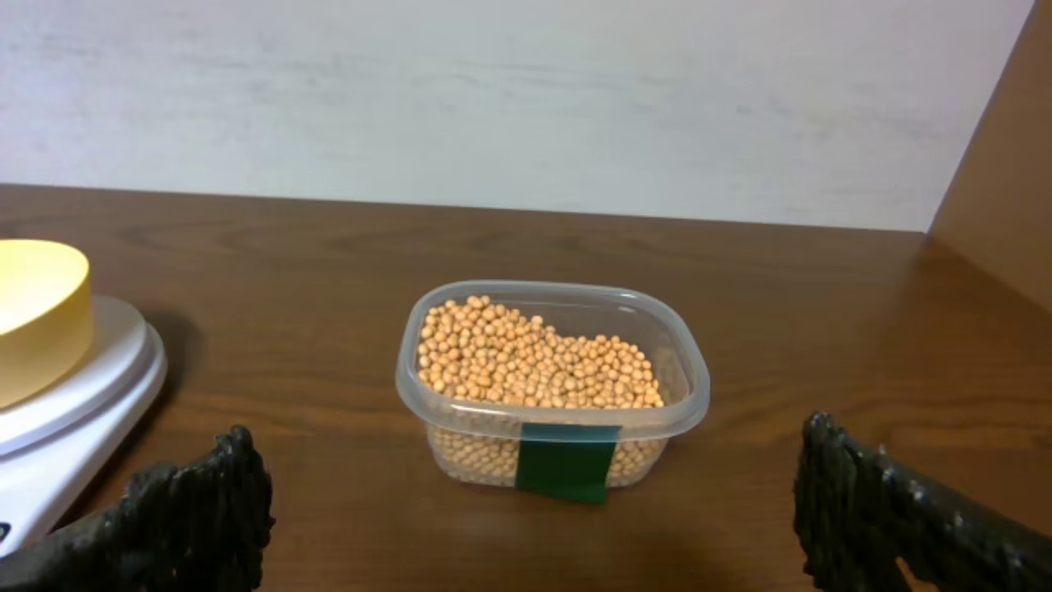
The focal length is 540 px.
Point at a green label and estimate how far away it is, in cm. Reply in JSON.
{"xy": [564, 467], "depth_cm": 27.1}
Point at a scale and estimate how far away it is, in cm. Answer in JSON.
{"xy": [63, 428], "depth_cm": 26.8}
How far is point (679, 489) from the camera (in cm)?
30.1
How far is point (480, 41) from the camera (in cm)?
52.9
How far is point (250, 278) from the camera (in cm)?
45.7
